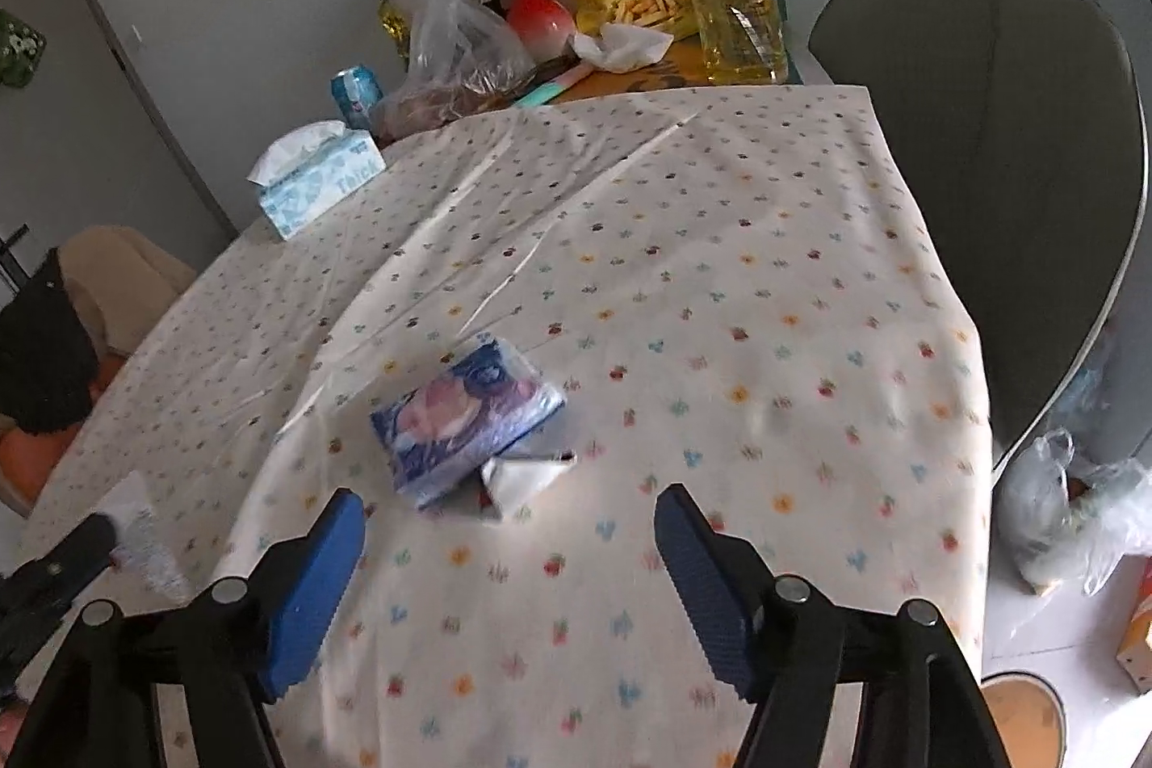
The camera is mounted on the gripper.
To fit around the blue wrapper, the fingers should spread 7.0 centimetres.
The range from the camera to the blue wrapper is 18.8 centimetres.
